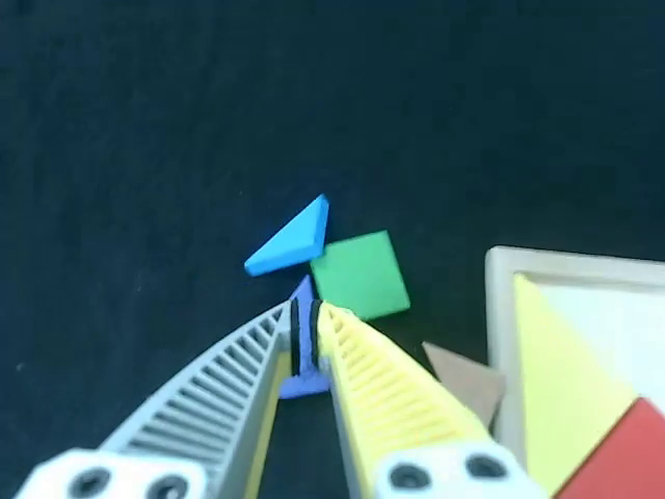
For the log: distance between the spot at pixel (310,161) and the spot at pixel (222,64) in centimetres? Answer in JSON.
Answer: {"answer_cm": 6.9}
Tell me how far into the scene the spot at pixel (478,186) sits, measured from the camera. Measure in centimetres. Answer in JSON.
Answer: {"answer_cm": 22.8}
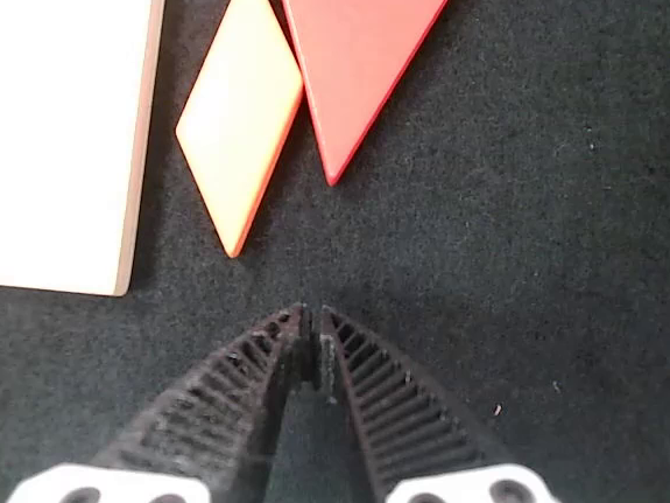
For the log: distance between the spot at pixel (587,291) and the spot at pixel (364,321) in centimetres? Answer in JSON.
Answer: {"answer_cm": 5.8}
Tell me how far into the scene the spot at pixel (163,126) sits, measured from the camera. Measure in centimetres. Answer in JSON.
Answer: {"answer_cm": 13.7}
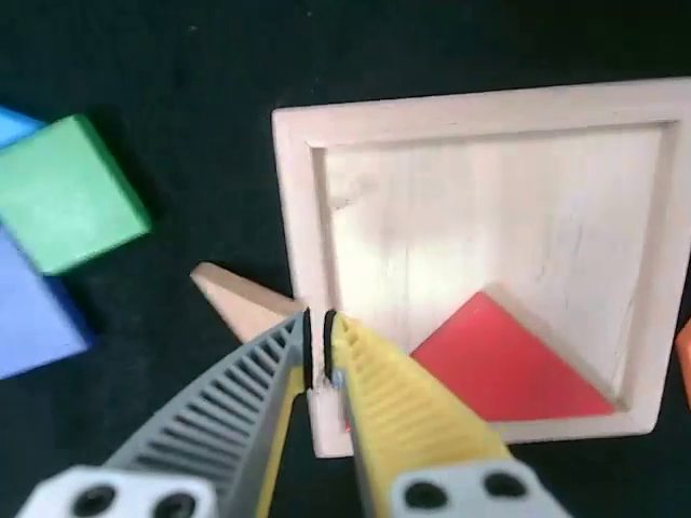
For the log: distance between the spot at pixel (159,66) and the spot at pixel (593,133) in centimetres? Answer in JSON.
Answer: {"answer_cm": 12.5}
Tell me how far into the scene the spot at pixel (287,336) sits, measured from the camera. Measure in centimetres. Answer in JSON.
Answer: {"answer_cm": 11.5}
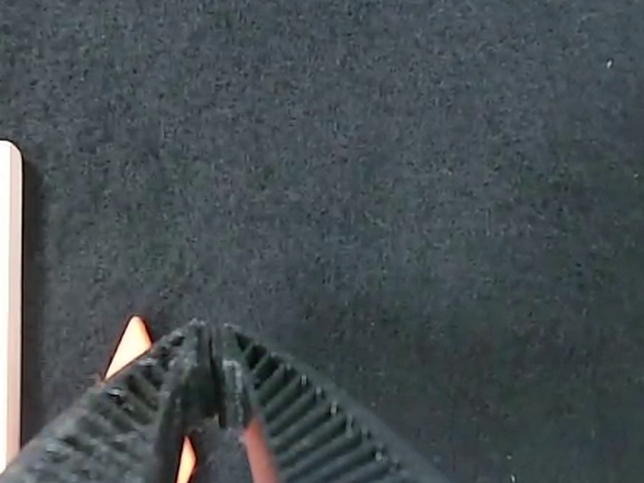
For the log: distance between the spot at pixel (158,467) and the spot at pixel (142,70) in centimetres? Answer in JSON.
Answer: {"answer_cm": 10.7}
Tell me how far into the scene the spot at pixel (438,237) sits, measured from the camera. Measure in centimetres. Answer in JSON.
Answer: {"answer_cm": 16.6}
